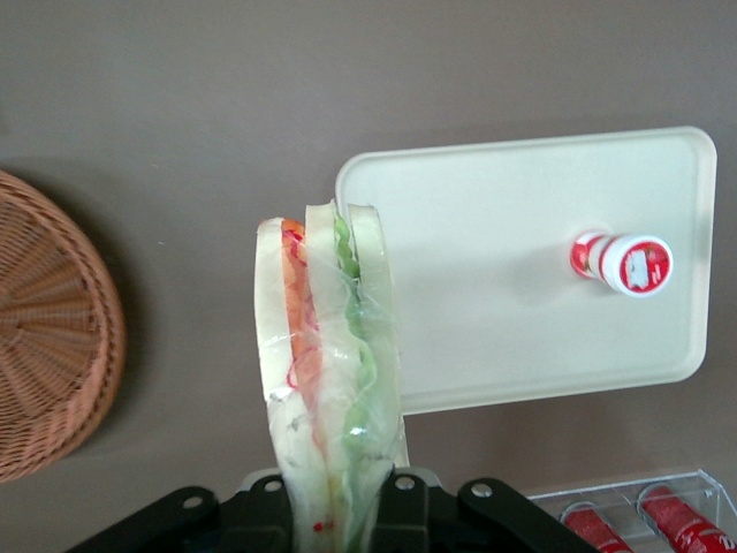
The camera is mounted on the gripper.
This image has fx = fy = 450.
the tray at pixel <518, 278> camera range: 450 mm
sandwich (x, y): <328, 381>
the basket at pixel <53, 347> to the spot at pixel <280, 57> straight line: 343 mm
